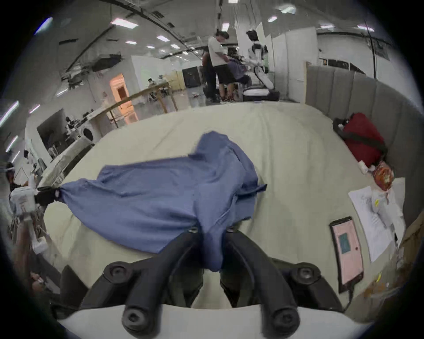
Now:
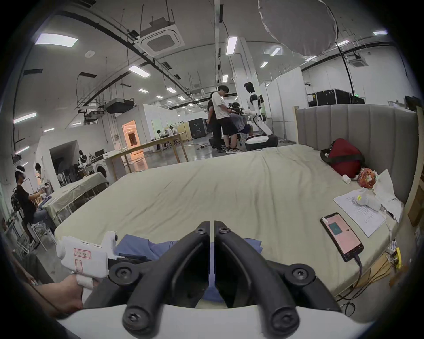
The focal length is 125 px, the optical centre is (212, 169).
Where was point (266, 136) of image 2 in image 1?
[267, 90]
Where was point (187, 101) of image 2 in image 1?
[182, 49]
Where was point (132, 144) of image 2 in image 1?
[121, 99]
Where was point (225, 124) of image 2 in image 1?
[221, 72]
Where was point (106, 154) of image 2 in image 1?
[90, 114]
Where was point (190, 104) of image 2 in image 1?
[185, 52]
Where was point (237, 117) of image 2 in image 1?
[235, 66]
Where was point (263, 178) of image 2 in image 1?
[260, 138]
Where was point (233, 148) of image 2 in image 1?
[228, 98]
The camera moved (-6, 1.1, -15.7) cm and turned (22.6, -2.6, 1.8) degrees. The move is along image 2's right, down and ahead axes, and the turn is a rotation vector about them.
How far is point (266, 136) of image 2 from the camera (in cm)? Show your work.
Match in image 1: (267, 90)
Lens distortion: too large to triangulate
Depth by eye: about 236.9 cm
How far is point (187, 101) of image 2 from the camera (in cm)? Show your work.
Match in image 1: (182, 49)
Lens distortion: too large to triangulate
Depth by eye: about 764.9 cm
